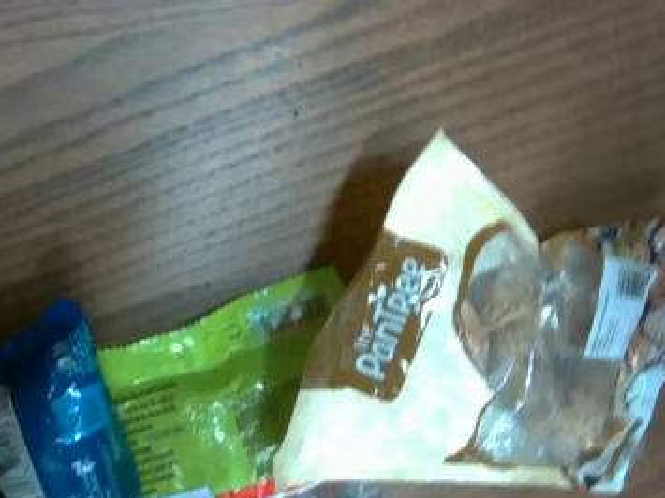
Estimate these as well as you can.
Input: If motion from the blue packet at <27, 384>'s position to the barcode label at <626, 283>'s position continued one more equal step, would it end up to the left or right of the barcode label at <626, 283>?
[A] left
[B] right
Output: B
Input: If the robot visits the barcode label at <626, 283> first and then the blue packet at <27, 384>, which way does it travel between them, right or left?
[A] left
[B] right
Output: A
